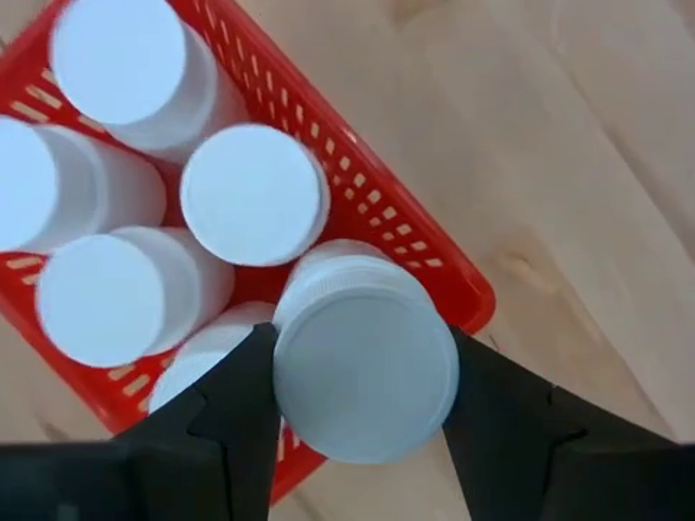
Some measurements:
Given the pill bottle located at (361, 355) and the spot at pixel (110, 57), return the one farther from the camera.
the spot at pixel (110, 57)
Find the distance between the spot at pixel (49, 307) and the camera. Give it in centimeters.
about 11.9 centimeters
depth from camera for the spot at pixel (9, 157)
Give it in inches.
about 4.6 inches
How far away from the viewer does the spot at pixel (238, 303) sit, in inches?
about 7.3 inches
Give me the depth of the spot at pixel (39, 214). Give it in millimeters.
about 117 millimeters
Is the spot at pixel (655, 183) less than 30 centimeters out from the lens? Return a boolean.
true
